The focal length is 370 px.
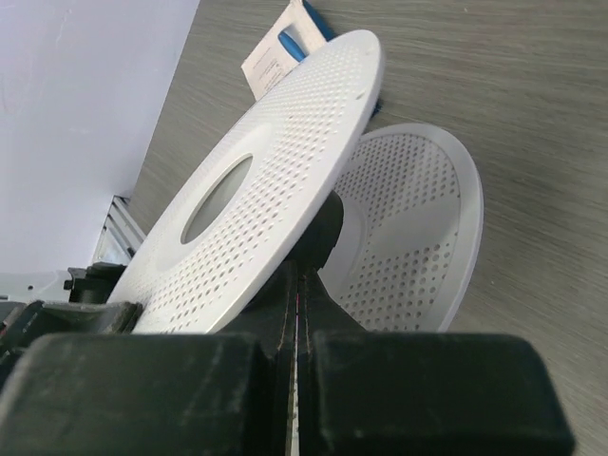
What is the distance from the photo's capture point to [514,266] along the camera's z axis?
0.913 feet

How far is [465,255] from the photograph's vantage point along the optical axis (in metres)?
0.140

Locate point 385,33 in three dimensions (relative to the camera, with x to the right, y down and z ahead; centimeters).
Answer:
(8.3, -20.2, 38.5)

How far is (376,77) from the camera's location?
113 millimetres

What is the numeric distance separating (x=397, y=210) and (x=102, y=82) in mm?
706

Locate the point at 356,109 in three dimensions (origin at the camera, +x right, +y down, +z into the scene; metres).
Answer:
(0.015, -0.035, 0.109)

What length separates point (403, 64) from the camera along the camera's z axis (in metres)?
0.366

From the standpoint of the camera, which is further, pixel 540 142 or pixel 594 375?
pixel 540 142

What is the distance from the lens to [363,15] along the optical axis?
40.7cm

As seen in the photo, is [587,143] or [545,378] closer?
[545,378]

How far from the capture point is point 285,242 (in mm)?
95

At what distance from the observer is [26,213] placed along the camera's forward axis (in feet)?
2.304

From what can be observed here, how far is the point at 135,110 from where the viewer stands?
745 millimetres

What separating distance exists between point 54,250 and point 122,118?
30.9 cm

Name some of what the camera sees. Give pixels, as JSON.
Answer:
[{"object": "very thin pale cable strand", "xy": [296, 382]}]

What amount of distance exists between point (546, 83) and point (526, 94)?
0.57 inches

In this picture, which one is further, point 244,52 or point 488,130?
point 244,52
